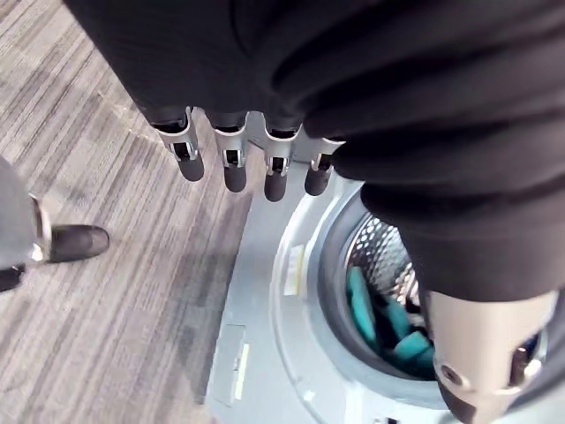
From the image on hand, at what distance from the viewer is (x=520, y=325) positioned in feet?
0.335

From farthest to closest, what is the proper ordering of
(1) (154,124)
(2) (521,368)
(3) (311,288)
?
(3) (311,288)
(2) (521,368)
(1) (154,124)

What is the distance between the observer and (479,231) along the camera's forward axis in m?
0.070

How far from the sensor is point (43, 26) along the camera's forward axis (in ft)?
1.770

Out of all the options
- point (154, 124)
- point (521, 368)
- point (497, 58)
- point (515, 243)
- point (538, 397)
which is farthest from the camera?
point (538, 397)

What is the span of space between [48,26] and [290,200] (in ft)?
2.049

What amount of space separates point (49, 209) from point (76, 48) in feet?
1.204

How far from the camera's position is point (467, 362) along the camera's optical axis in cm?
13.0

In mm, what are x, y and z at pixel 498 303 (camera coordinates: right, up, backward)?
(76, -30, -95)

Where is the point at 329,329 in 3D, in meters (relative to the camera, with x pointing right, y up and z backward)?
(0.060, -0.157, -0.386)

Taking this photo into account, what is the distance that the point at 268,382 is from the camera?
435mm

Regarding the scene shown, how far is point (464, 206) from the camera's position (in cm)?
7.0

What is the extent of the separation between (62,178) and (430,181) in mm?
640

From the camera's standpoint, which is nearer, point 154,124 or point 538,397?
point 154,124

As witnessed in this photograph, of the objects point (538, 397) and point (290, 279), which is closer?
point (538, 397)

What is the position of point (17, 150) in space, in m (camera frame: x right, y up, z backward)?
(-0.483, 0.126, -0.470)

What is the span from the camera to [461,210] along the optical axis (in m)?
0.071

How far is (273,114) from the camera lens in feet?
0.273

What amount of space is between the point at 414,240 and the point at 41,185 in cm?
63.2

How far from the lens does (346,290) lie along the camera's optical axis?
16.89 inches

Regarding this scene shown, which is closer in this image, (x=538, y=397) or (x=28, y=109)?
(x=538, y=397)

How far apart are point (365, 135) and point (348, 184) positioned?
0.424m

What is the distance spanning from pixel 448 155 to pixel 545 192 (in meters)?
0.028
